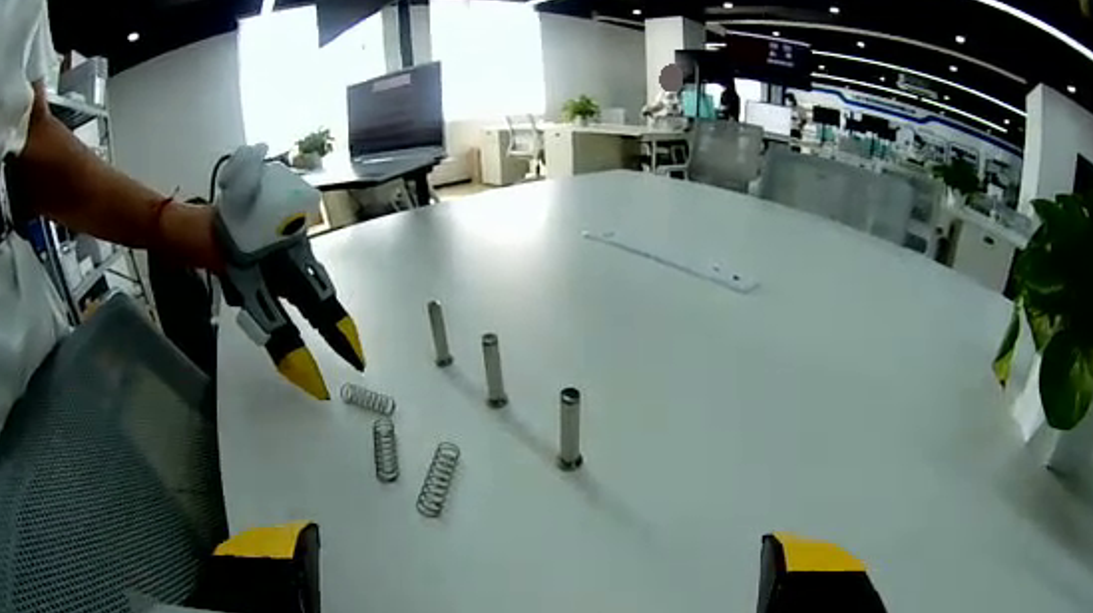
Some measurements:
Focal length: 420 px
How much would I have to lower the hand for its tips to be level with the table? 9.4 centimetres
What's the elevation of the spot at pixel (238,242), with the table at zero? 15.3 centimetres
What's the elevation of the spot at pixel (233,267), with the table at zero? 13.3 centimetres
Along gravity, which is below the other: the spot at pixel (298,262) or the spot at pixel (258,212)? The spot at pixel (298,262)
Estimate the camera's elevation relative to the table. 21.2 centimetres
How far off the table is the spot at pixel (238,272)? 12.8 centimetres
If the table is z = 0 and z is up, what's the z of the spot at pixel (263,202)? 17.6 centimetres
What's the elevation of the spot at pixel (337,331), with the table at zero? 5.4 centimetres
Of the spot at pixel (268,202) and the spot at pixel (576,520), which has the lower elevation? The spot at pixel (576,520)
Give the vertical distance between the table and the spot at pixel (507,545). 0.0 centimetres
